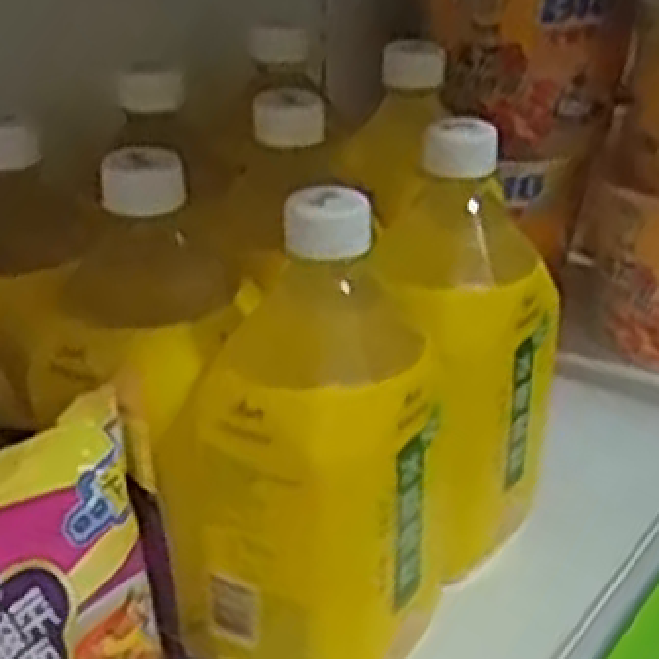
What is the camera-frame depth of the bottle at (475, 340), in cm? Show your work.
Edge pixels: (430, 125), (517, 529)
Physical span parallel to the image plane: about 18.0 cm
Span in the image = sqrt((517 - 430)^2 + (529 - 125)^2) = 413 px
Focal length: about 1300 px
Distance from the camera = focal length * physical span / span in the image = 1300 * 18.0 / 413 = 56.7 cm
